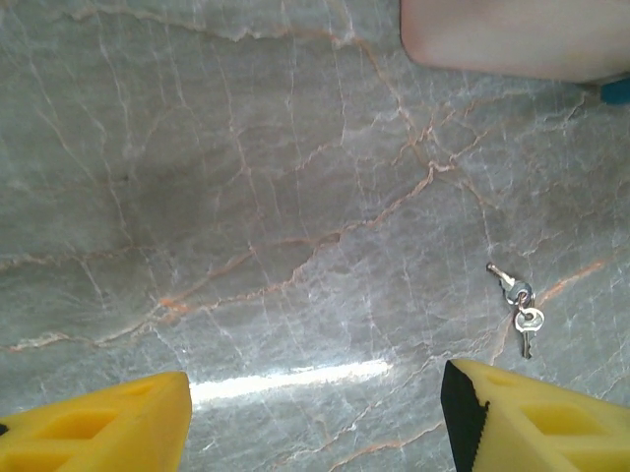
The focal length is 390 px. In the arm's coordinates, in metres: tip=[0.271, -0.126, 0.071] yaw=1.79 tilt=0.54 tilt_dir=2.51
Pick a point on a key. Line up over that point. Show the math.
Key: pixel (530, 319)
Spot straight below the gripper: (251, 311)
Error right in the image ≈ 0.151 m
Error up in the image ≈ -0.024 m
Image right, in the arm's axes = (cos(yaw), sin(yaw)) = (cos(1.79), sin(1.79)) = (-0.217, 0.976)
Image up, in the arm's axes = (-sin(yaw), cos(yaw)) = (-0.976, -0.217)
Move = error right × image right + error up × image up = 0.151 × (-0.217, 0.976) + (-0.024) × (-0.976, -0.217) = (-0.009, 0.153) m
Goal = tip + move = (0.271, -0.126) + (-0.009, 0.153) = (0.262, 0.027) m
Length of the move = √((-0.009)² + 0.153²) = 0.153 m
Lined up to begin with (within 0.02 m)? 0.153 ≥ 0.02, so no
